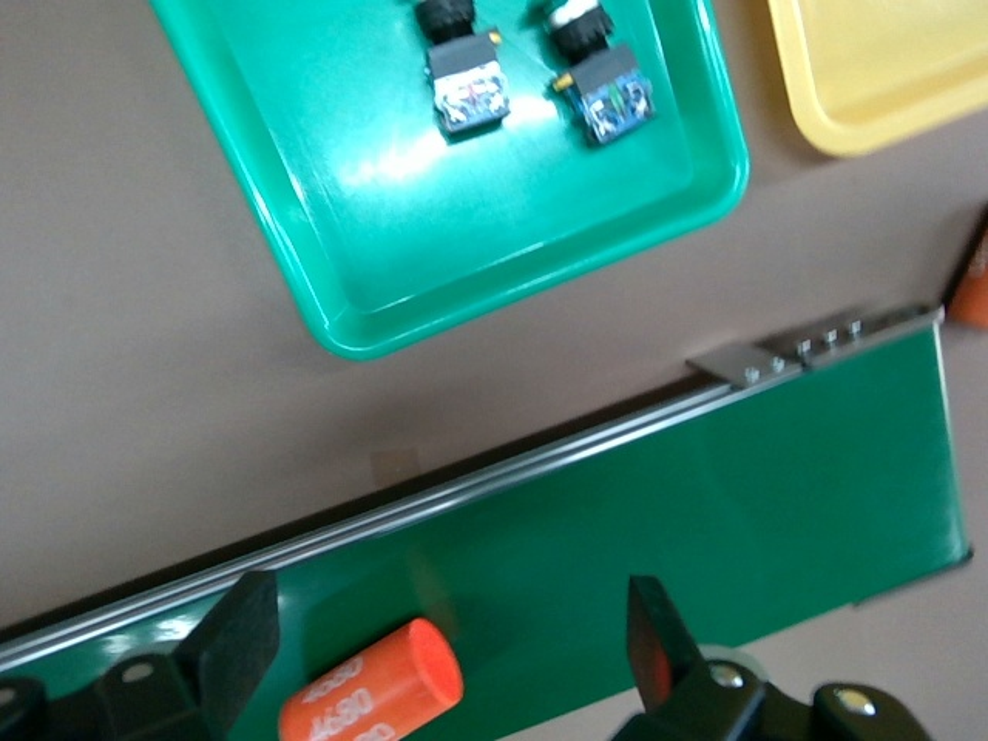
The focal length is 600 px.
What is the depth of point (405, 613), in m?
0.31
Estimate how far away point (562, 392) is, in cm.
36.6
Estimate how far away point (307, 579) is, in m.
0.30
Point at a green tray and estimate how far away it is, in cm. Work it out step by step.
Location: (386, 232)
Edges: (240, 179), (746, 179)
Size in pixels = 746 - 240 = 506 px
Physical size ≈ 26.3 cm
Distance = focal length × physical size / size in pixels = 600 × 26.3 / 506 = 31.2 cm
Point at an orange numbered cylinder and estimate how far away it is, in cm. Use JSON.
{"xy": [371, 695], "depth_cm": 29.3}
